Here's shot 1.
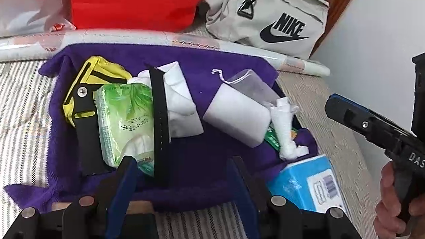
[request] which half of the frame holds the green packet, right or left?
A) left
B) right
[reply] A
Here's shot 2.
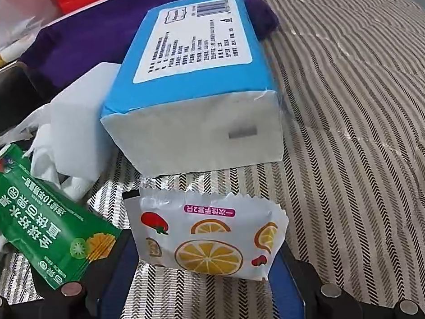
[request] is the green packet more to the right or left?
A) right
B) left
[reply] B
